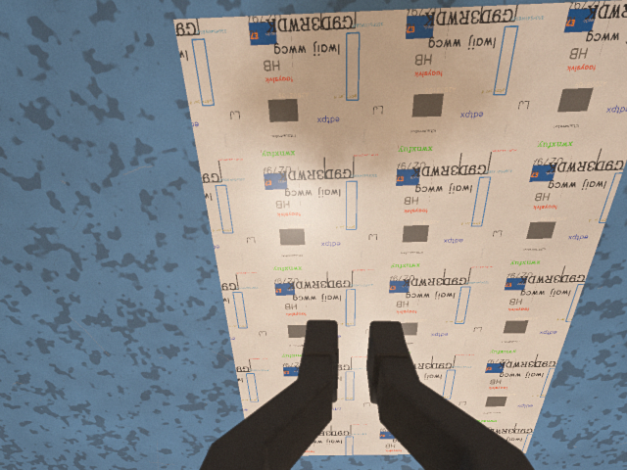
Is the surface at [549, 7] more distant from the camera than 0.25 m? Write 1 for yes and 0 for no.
0
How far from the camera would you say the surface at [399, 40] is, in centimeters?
It's roughly 16.8 cm from the lens.
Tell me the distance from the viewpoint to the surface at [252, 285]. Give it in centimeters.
Roughly 22.8 cm from the viewpoint.
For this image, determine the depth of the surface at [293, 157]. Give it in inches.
About 7.6 in from the camera.
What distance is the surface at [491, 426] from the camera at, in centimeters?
Estimated at 28.3 cm.
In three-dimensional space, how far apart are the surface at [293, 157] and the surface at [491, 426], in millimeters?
243 mm
